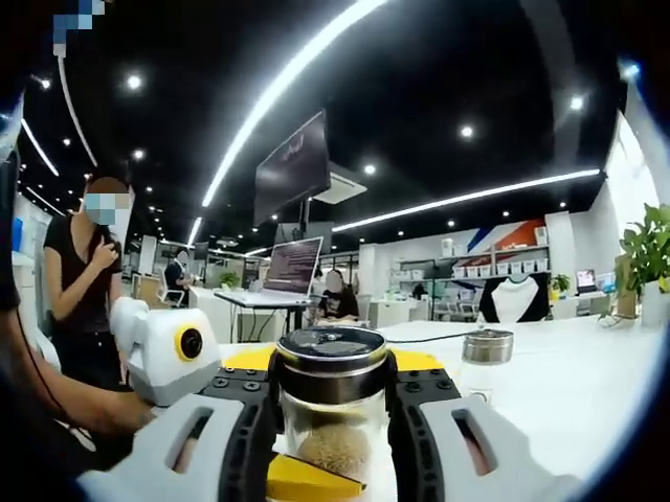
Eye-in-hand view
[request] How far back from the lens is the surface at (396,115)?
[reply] about 219.3 cm
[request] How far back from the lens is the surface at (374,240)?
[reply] about 620.1 cm
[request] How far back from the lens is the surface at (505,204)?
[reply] about 377.4 cm
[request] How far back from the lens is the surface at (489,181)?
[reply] about 316.0 cm
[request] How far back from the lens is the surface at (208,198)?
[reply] about 402.6 cm
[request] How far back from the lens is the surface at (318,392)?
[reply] about 7.8 cm
